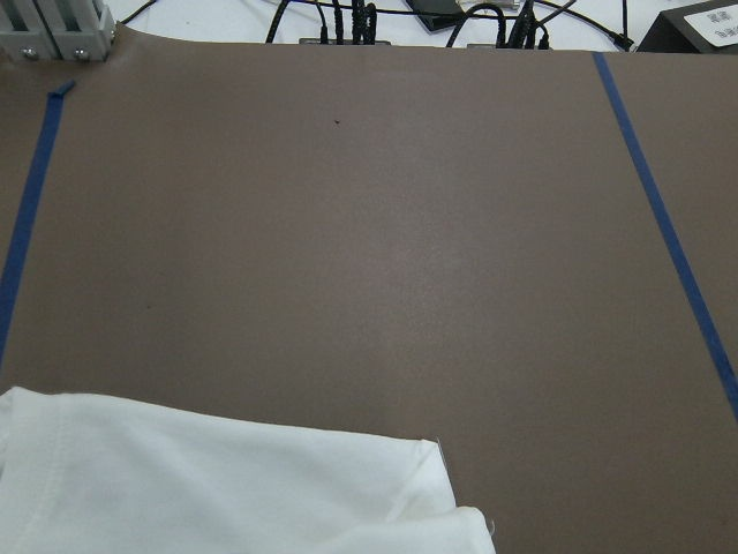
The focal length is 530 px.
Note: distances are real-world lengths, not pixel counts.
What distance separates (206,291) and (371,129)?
16.1cm

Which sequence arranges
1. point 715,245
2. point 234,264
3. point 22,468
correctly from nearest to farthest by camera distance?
point 22,468, point 234,264, point 715,245

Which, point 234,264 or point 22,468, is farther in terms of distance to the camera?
point 234,264

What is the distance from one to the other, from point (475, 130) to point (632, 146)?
0.117 meters

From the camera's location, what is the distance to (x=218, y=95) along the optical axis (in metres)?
0.371

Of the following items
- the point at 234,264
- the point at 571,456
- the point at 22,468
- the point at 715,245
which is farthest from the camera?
the point at 715,245

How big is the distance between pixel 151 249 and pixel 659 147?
1.175ft

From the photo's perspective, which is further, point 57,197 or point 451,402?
point 57,197

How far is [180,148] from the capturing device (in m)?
0.345

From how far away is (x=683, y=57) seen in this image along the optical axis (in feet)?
1.469

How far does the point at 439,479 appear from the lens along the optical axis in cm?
26.2

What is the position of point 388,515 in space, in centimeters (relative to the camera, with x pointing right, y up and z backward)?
(0.8, -11.3, -25.0)

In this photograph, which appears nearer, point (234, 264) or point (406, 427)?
point (406, 427)

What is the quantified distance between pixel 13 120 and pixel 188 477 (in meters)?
0.258

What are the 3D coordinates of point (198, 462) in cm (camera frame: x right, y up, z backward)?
(-8.2, -8.9, -25.4)

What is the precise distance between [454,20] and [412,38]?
56mm

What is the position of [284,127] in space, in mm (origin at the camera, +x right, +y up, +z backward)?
(-59, 101, -363)

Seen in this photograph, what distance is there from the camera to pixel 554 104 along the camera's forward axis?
40.3 cm

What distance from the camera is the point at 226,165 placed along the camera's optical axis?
342 mm

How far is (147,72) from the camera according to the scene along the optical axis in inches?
14.69

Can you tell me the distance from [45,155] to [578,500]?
0.364 m

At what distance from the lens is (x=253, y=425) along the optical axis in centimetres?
26.5

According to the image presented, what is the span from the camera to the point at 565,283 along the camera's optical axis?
1.071 feet
